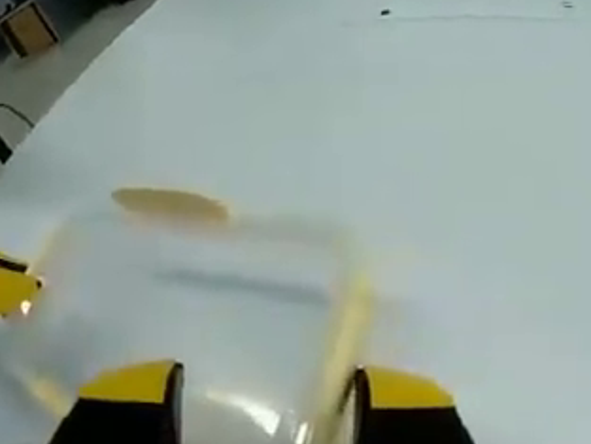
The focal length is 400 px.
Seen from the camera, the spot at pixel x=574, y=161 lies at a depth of 210 mm.
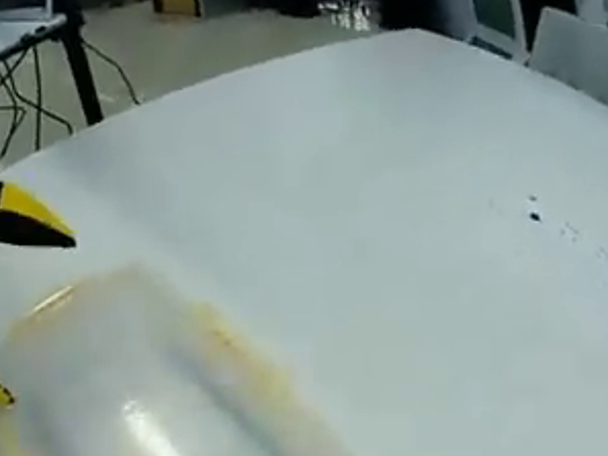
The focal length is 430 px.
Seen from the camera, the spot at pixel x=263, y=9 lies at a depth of 4164 mm.
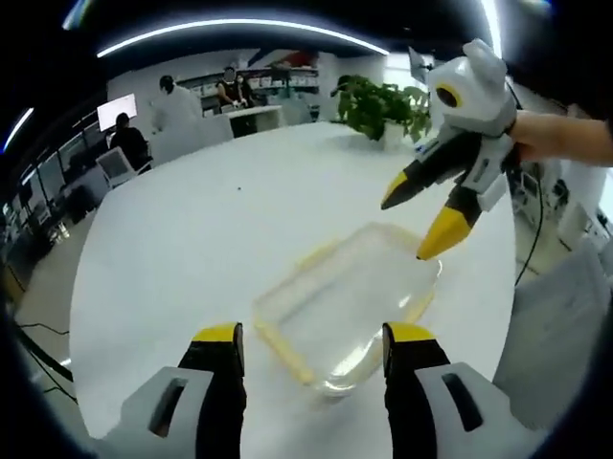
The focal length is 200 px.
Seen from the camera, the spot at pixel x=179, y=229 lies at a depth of 347 mm.
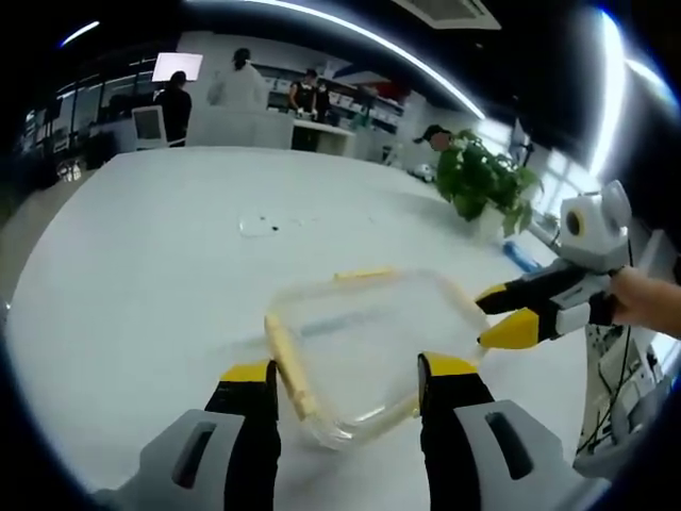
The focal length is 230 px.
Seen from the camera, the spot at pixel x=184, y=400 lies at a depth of 110 mm.
